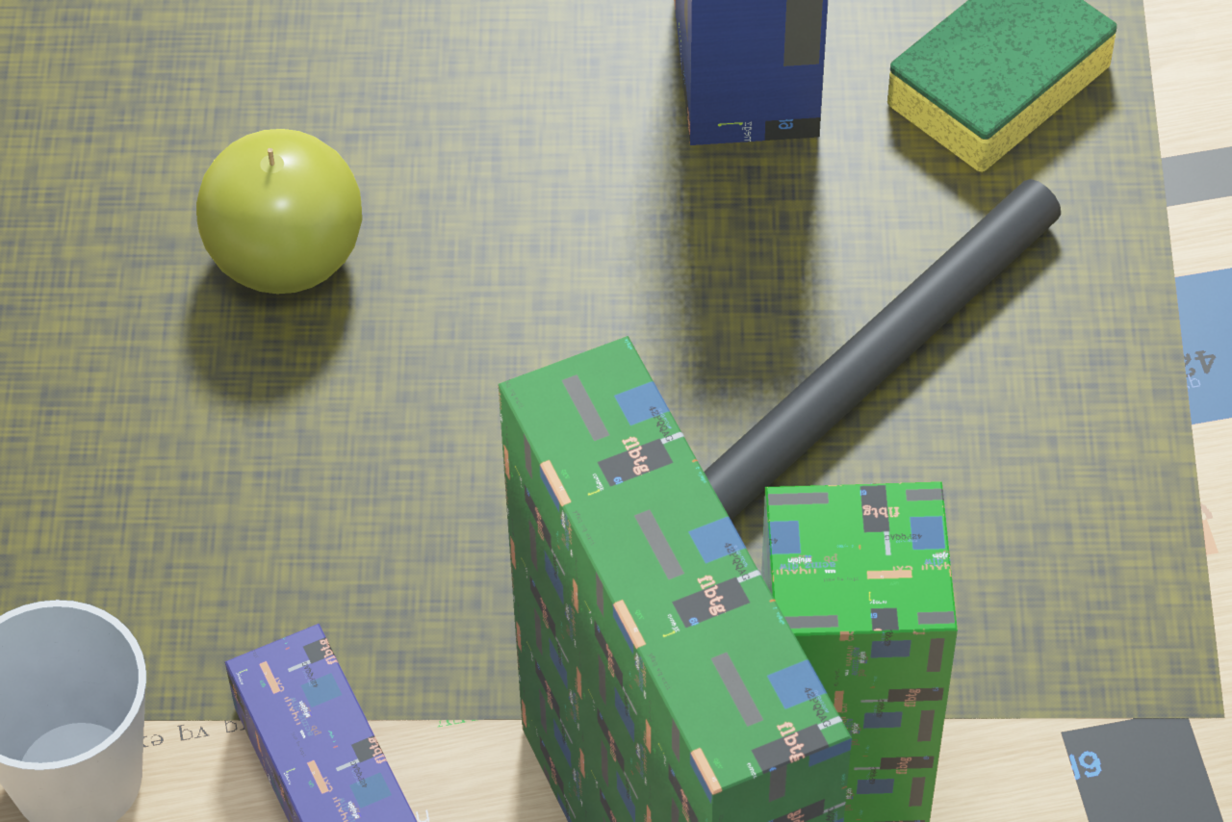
Between the cup at 70,712 and the box at 871,627, the one more in the foreground is the box.
From where the picture was taken, the sponge at 999,71 is about 1.6 m away.
The distance between the lens and pixel 390,538 is 1.5 m.
